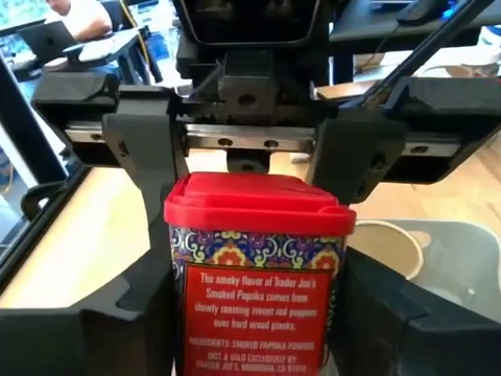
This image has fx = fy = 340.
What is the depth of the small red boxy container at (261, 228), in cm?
7.8
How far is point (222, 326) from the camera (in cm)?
7.8
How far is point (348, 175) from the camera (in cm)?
12.4
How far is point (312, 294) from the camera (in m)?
0.077
